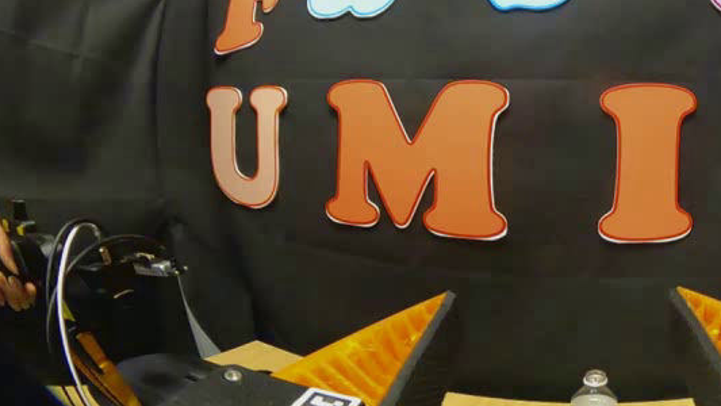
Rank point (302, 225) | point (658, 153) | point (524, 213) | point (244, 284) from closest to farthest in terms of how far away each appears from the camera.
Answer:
point (658, 153), point (524, 213), point (302, 225), point (244, 284)

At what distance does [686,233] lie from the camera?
1.895 ft

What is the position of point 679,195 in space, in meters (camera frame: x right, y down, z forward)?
(0.518, 0.009, 0.576)

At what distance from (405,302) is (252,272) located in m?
0.409

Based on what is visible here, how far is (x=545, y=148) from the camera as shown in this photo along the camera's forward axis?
26.66 inches

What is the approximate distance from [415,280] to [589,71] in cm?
55.1

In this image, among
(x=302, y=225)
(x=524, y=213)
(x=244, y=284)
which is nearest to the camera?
(x=524, y=213)

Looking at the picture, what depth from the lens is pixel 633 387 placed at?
2.138 ft

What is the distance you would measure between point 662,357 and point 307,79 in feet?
3.082

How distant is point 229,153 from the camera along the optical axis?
3.378ft

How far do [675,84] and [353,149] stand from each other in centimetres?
62.0

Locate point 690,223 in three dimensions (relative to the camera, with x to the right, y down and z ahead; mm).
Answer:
(535, 69, 572)

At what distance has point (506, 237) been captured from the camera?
73.2 centimetres

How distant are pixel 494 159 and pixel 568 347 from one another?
1.393 ft

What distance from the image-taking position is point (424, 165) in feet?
2.575

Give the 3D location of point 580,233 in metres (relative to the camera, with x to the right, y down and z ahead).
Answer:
(0.365, 0.070, 0.668)

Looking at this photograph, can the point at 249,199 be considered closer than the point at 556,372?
No

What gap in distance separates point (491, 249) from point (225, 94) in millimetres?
743

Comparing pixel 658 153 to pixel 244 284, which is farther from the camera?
pixel 244 284

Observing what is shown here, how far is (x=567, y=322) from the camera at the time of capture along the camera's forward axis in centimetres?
70.0

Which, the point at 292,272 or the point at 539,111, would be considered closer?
the point at 539,111

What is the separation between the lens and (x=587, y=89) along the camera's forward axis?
63.0cm

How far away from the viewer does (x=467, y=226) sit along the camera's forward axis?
75.9 centimetres
